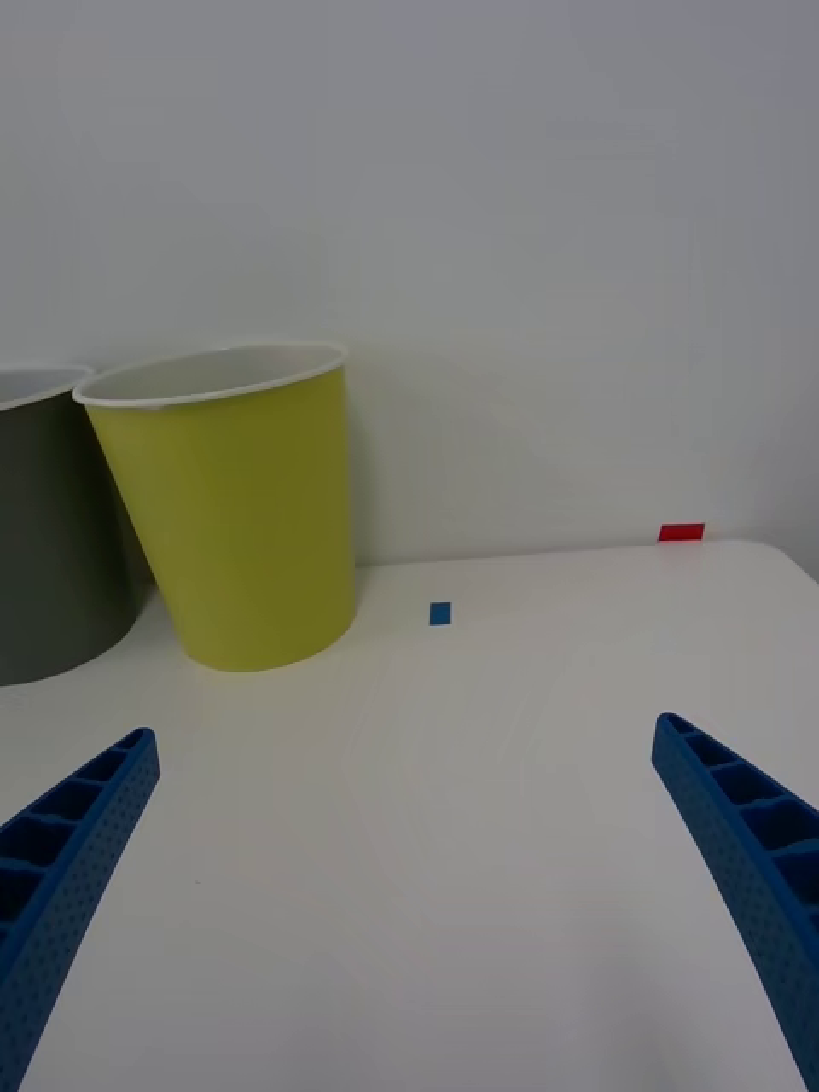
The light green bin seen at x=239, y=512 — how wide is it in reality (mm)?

167 mm

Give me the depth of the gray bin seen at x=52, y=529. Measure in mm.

520 mm

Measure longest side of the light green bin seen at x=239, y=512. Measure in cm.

28.5 cm

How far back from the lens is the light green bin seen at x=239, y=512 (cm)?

47.1 cm

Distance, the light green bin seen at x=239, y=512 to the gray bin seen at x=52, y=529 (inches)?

6.6 in

